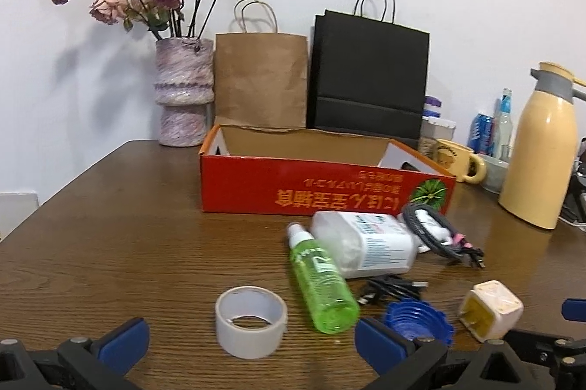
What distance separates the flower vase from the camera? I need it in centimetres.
59.6 centimetres.
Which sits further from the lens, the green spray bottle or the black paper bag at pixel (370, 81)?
The black paper bag.
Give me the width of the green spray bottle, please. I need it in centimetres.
3.2 centimetres.
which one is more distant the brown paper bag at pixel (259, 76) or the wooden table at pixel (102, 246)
The brown paper bag.
